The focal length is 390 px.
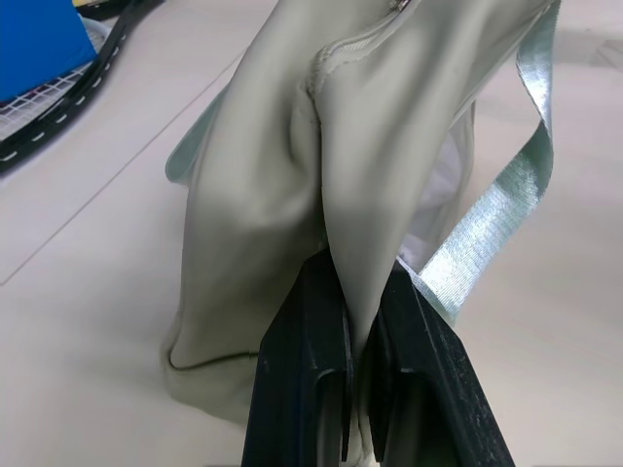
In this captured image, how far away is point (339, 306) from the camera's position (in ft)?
0.213

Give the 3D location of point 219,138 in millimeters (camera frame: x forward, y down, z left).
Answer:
(86, -22, 21)

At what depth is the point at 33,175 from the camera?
31.0 cm

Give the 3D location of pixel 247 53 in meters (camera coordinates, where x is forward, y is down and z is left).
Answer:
(0.095, -0.045, 0.016)

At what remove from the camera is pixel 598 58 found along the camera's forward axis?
353mm

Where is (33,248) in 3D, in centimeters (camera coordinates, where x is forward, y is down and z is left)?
(26.2, 0.9, 19.1)

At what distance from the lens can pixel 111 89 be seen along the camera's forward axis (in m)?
0.383

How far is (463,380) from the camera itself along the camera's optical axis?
60 millimetres

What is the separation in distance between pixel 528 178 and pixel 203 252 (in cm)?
8.5

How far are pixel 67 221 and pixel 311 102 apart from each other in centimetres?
25.9

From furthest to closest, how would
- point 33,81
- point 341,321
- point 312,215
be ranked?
1. point 33,81
2. point 312,215
3. point 341,321

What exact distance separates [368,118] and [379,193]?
0.019m

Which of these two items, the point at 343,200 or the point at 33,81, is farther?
the point at 33,81

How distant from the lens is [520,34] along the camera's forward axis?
0.096m

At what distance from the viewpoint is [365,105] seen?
0.261 feet

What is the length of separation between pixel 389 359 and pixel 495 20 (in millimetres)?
82

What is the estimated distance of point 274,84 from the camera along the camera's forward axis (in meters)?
0.091

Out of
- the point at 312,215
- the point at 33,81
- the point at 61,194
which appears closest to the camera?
the point at 312,215

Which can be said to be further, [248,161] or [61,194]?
[61,194]

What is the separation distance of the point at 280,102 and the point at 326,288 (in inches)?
1.87

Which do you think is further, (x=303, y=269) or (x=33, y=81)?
(x=33, y=81)

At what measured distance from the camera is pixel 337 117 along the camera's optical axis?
3.11 inches

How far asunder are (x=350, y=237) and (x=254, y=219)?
0.024m
